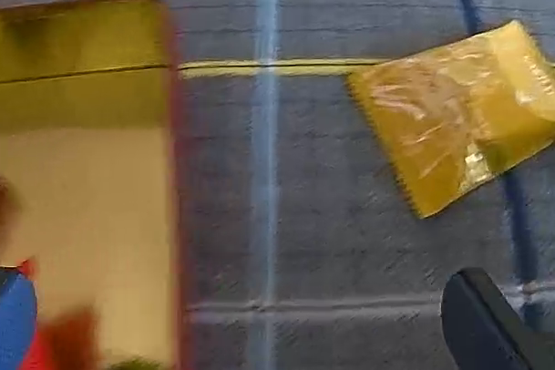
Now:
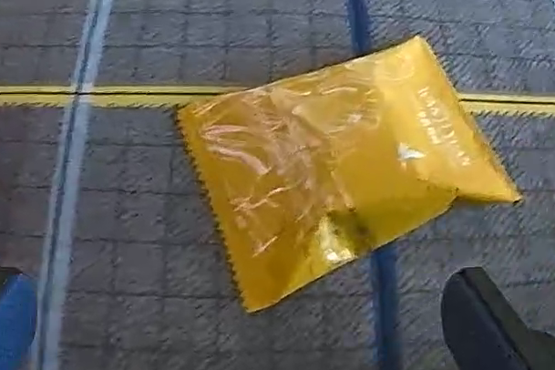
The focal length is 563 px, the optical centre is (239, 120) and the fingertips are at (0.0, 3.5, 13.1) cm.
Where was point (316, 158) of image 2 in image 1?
[460, 102]
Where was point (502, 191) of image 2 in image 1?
out of view
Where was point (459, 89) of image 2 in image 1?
[548, 59]
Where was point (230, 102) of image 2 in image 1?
[387, 68]
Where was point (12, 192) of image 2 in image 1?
[221, 143]
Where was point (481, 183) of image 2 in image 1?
out of view
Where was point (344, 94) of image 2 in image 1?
[472, 59]
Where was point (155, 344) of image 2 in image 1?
[352, 249]
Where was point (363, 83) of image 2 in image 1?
[484, 51]
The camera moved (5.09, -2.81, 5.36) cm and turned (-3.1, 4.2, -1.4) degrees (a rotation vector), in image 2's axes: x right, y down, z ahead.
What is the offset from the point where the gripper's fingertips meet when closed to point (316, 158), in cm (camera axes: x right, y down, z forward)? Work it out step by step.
In image 1: (460, 102)
Lens distortion: too large to triangulate
Estimated depth ~ 16.8 cm
Right of the camera = (x - centre x) * depth / focal length = (316 - 239) * 16.8 / 563 = 2.3 cm
Down from the camera = (y - centre y) * depth / focal length = (158 - 120) * 16.8 / 563 = 1.1 cm
From the fingertips = (right, down, depth) - fingertips = (2.3, 1.1, 16.8) - (0.0, 3.5, 13.1) = (2.3, -2.4, 3.7) cm
Between the fingers? no
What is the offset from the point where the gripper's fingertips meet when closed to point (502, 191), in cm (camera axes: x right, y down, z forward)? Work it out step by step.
In image 1: out of view, so can't triangulate
Estimated depth ~ 16.6 cm
Right of the camera ~ 8.5 cm
Down from the camera ~ 2.3 cm
From the fingertips = (right, down, depth) - fingertips = (8.5, 2.3, 16.6) - (0.0, 3.5, 13.1) = (8.5, -1.2, 3.5) cm
Between the fingers? no
